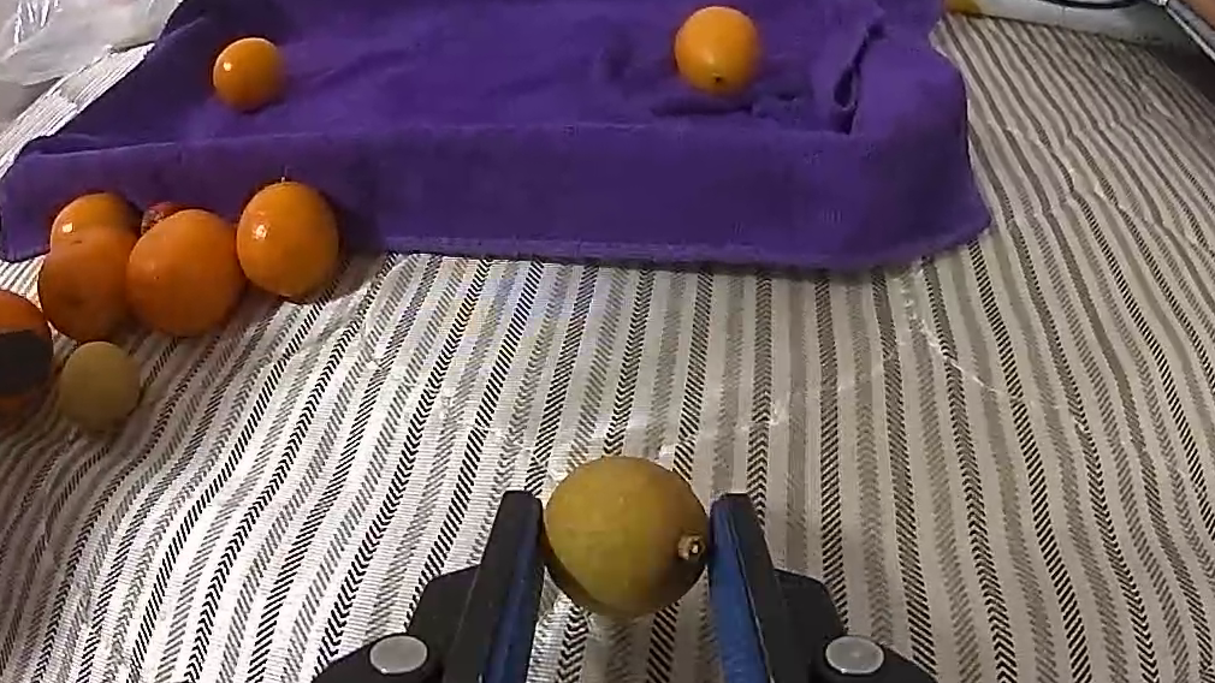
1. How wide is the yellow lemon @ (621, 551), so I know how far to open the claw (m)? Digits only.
0.024
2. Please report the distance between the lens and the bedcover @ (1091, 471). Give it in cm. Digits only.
14.4
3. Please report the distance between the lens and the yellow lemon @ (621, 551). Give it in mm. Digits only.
100
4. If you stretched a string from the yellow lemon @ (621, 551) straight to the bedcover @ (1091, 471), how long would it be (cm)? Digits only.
11.6
